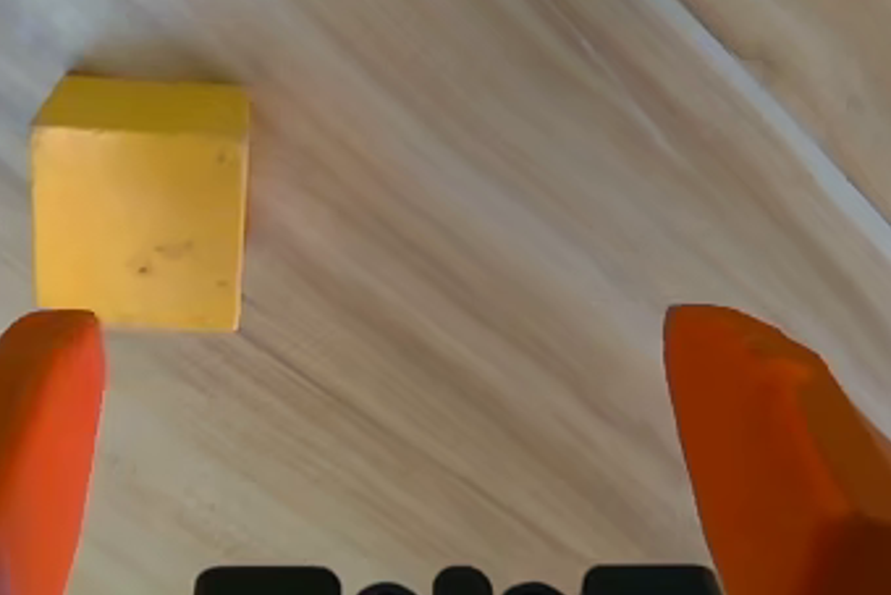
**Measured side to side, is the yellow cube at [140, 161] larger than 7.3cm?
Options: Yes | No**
No

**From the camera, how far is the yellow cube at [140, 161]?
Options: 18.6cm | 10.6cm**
18.6cm

